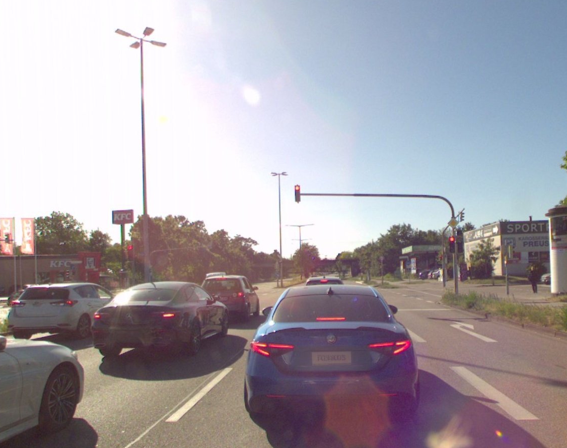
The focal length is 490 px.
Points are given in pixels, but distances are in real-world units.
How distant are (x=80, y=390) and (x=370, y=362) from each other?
3208 mm

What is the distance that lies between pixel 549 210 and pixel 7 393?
2316 cm

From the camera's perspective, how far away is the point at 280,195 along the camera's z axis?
2469 inches

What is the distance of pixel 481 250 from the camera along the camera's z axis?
51597 millimetres

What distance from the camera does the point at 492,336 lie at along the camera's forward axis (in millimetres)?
11099

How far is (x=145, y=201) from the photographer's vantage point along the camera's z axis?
1063 inches

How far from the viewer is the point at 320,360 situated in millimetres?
4635

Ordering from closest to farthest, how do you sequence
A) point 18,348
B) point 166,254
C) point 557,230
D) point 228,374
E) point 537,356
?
point 18,348 → point 228,374 → point 537,356 → point 557,230 → point 166,254

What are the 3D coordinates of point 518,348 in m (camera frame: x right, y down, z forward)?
(4.77, 2.48, 9.28)

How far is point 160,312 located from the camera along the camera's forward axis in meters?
9.02

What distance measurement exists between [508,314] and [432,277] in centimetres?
5584

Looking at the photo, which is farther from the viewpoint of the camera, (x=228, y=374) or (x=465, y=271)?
(x=465, y=271)

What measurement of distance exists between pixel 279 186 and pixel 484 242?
25.8 meters

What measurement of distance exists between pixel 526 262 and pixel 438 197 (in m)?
34.7

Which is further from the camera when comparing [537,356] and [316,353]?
[537,356]

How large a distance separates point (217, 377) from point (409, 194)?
19253 millimetres

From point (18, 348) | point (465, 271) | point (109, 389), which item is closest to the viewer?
point (18, 348)

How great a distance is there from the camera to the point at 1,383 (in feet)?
13.6

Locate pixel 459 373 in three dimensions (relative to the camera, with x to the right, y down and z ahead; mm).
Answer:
(2729, 2264, 7134)

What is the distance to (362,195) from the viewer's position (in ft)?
81.6

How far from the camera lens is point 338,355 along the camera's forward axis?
4620 mm

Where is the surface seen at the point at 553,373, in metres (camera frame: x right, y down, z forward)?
(4.12, 2.23, 6.91)

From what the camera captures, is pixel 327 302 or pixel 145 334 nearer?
pixel 327 302
